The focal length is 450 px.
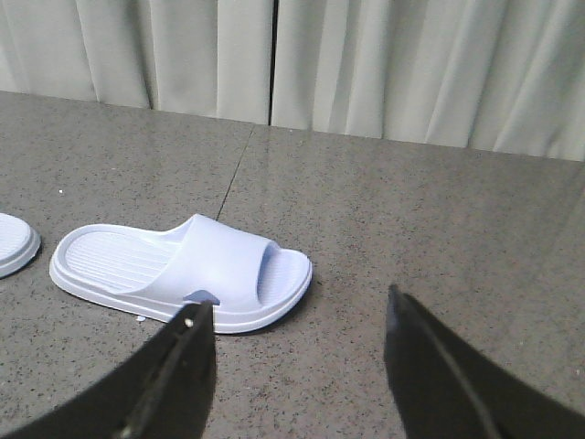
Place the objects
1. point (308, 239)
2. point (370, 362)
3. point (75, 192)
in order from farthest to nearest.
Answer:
point (75, 192) > point (308, 239) > point (370, 362)

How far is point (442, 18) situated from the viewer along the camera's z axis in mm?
646

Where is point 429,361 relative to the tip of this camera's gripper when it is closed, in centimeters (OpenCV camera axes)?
(2.3, -0.4, -3.2)

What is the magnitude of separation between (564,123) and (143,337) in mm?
691

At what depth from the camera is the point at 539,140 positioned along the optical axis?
729 mm

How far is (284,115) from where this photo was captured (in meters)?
0.746

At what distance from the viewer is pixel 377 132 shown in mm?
746

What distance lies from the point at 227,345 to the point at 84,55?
0.565 m

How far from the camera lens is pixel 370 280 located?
465mm

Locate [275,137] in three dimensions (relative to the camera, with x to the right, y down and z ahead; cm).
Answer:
(-2.2, -11.4, 71.9)

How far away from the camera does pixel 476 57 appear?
659 mm

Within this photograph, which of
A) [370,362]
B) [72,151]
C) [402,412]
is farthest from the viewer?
[72,151]

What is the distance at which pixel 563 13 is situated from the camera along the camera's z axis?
61.0 cm

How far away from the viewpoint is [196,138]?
0.691 meters

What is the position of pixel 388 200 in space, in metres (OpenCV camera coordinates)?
(0.131, -0.011, 0.595)

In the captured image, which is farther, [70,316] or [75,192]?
[75,192]

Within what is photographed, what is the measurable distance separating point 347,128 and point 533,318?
41.4 cm

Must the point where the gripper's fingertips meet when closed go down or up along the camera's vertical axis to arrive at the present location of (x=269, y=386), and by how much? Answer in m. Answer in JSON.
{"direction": "down", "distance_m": 0.107}

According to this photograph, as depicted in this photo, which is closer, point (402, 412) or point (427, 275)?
point (402, 412)

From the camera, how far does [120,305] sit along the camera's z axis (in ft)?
1.312

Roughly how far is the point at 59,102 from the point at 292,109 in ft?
1.265

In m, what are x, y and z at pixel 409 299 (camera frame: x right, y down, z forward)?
(0.029, 0.022, 0.108)

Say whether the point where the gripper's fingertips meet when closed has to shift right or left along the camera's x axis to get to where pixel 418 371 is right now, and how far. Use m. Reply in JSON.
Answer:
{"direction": "right", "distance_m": 0.023}

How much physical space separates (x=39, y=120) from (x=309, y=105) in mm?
418

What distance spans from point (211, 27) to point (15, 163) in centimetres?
34.0

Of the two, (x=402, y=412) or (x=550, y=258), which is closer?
(x=402, y=412)

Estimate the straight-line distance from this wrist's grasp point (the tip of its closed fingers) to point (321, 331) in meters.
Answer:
0.300
